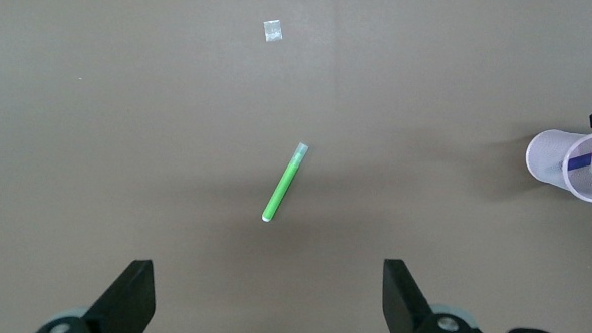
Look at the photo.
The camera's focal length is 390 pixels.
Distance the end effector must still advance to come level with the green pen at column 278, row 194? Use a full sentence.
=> Counting only the direction the gripper points, the green pen at column 278, row 194 is ahead of the jaw tips by 16.3 in.
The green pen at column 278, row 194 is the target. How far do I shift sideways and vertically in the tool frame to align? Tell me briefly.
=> The gripper should go 0.5 in left and 3.3 in down.
